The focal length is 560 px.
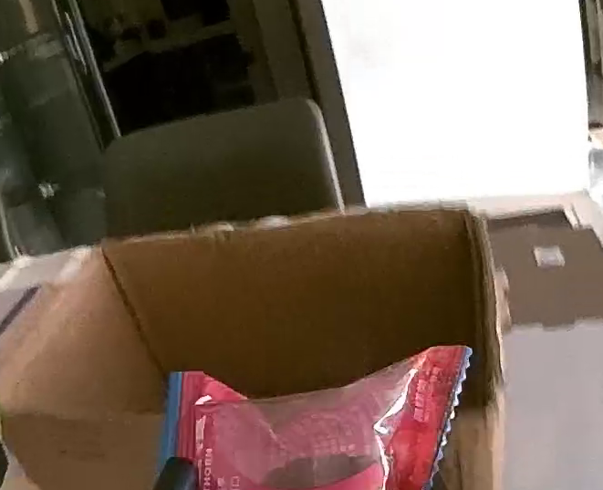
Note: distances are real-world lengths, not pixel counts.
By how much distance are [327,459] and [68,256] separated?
0.746 metres

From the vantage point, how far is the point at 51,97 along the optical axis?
5.496 ft

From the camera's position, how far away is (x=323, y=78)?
4.426 ft

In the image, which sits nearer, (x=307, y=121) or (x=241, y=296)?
(x=241, y=296)

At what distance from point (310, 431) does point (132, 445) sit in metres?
0.129

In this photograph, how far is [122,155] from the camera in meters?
0.851

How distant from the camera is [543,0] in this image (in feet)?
3.738

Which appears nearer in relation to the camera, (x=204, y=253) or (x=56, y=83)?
(x=204, y=253)

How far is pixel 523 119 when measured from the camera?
1.295 meters

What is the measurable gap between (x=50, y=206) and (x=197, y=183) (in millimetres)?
1322

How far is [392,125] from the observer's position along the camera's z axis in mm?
1374

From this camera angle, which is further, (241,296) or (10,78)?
(10,78)

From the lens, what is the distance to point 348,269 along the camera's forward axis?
0.312 meters

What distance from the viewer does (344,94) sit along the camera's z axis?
4.463ft

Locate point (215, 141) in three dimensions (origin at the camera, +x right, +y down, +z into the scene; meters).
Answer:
(-0.124, -0.152, 0.811)

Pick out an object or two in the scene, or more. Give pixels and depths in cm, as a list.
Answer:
- pink snack packet [317,474]: 9.5 cm

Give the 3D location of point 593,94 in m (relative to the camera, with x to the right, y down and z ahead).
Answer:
(1.861, -1.022, 3.202)

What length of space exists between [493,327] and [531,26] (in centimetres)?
121.8
